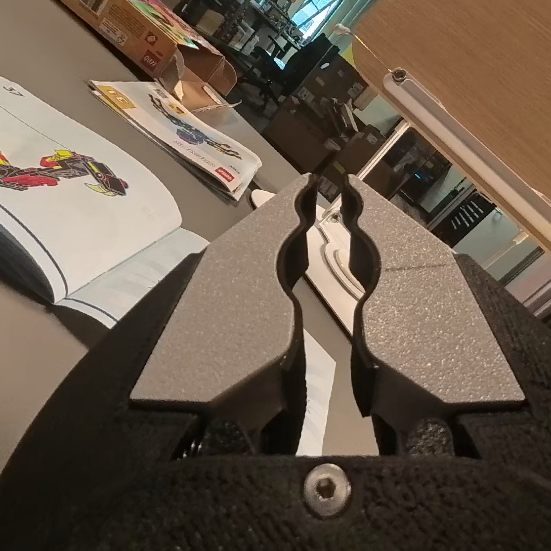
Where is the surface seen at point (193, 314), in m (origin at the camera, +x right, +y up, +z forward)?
(-0.015, -0.007, 0.085)

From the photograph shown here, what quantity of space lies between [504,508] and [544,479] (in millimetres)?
10

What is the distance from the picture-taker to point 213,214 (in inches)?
11.75

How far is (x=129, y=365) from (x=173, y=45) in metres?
0.390

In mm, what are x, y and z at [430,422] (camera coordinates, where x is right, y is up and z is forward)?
(25, -22, 63)

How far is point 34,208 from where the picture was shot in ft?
0.574

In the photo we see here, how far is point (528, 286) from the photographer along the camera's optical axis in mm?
3662

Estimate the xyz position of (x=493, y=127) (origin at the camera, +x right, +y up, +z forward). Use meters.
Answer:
(0.184, 0.125, 0.296)

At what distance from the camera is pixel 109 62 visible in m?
0.364

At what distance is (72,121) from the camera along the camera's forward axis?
9.67 inches

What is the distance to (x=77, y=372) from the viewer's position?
0.078 m

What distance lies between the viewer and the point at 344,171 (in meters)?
2.696

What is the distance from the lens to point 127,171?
0.767ft

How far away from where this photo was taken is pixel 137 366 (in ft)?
0.254
